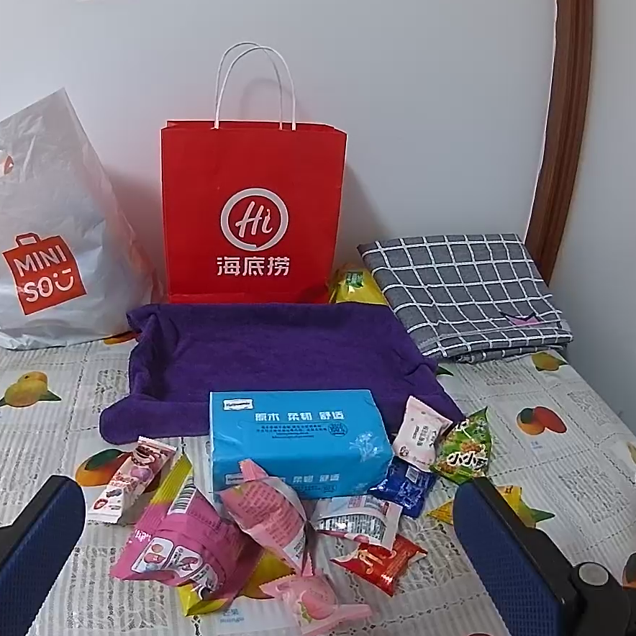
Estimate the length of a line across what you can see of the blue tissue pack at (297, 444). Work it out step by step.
Actual size ≈ 15.1 cm
Opposite edges: (211, 446), (389, 443)
Size in pixels = √((389 - 211)² + (446 - 443)²) = 178 px
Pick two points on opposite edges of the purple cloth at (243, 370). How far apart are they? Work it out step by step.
Actual size ≈ 35.3 cm
Opposite edges: (128, 374), (435, 364)
Size in pixels = √((435 - 128)² + (374 - 364)²) = 307 px
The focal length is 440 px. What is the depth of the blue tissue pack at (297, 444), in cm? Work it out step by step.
Depth = focal length × actual size / size in pixels = 440 × 15.1 / 178 = 37.3 cm
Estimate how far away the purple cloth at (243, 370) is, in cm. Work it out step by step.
Depth = focal length × actual size / size in pixels = 440 × 35.3 / 307 = 50.6 cm
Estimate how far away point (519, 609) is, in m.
0.068
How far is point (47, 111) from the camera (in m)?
0.365
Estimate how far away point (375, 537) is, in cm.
31.1
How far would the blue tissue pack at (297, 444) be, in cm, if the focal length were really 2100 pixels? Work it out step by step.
Depth = focal length × actual size / size in pixels = 2100 × 15.1 / 178 = 178.1 cm
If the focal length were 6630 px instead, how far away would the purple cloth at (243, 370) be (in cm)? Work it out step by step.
Depth = focal length × actual size / size in pixels = 6630 × 35.3 / 307 = 762.3 cm
